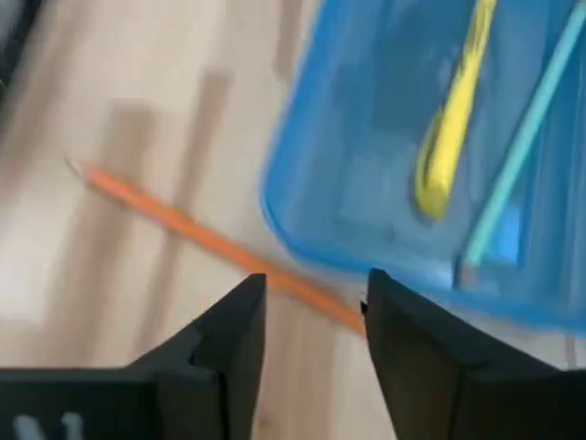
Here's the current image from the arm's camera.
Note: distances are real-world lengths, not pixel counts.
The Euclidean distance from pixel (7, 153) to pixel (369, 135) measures 17.5 cm.
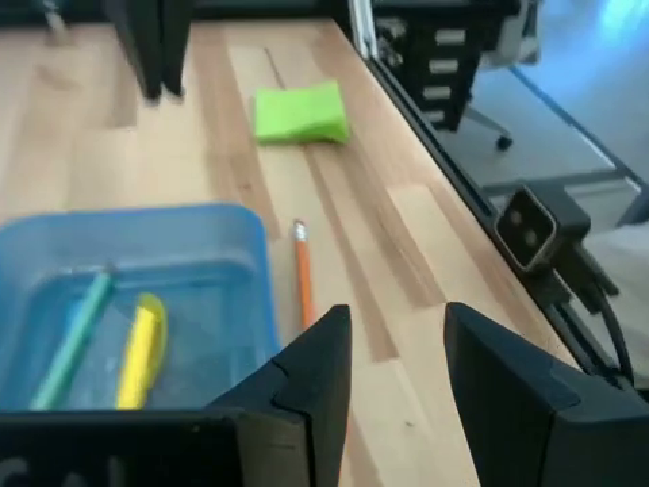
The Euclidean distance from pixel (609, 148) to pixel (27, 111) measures 223.4 cm.
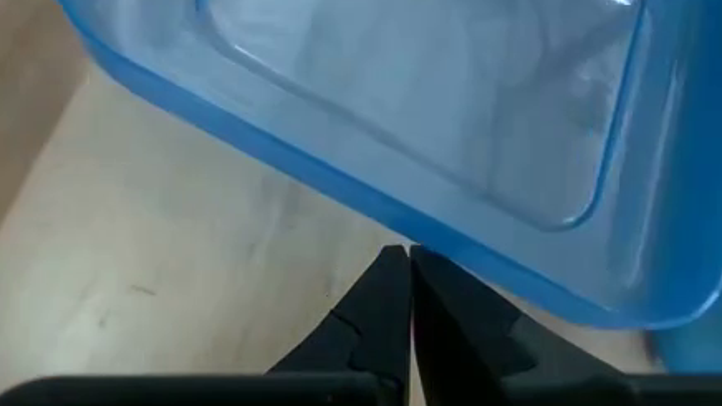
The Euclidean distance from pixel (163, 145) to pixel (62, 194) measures 2.4 cm.
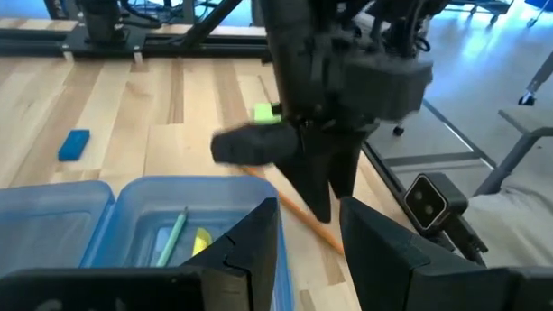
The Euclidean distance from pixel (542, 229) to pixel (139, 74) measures 76.9 cm.
